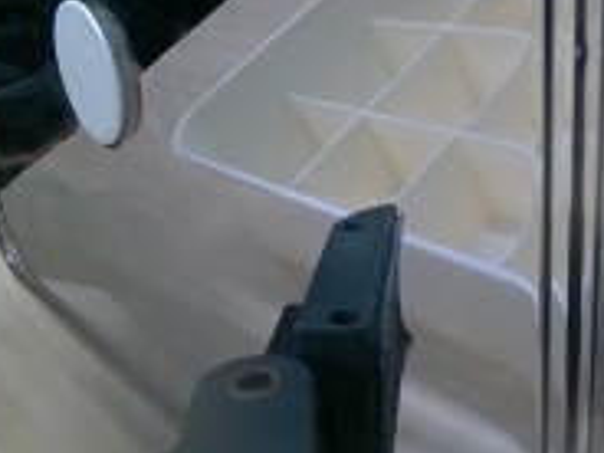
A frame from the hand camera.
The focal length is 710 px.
### Estimate the distance between the camera and the surface at (11,388). Measure in centimetres.
40.3 cm

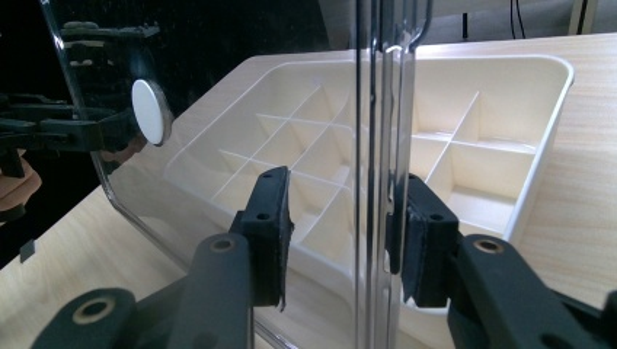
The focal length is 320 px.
### Estimate the distance between the camera and the surface at (124,274). Measure in centimetres.
34.5 cm

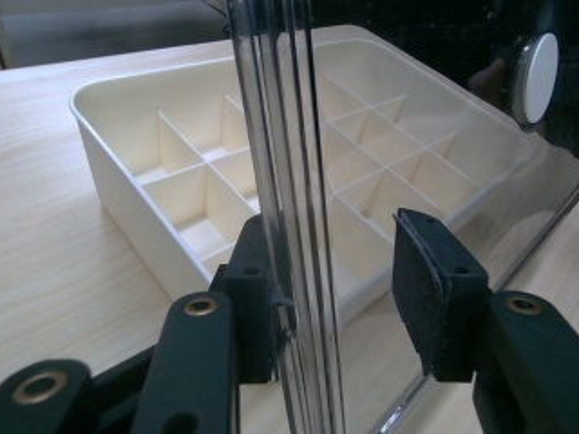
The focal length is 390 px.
### Estimate the distance between the camera and the cream plastic divided tray at (145,145). Measure in centimetres.
28.5 cm

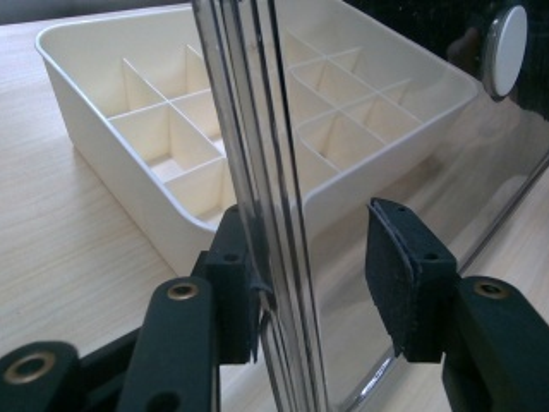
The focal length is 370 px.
### Estimate the distance between the camera and the surface at (259,332). Measure in centimetres.
8.5 cm

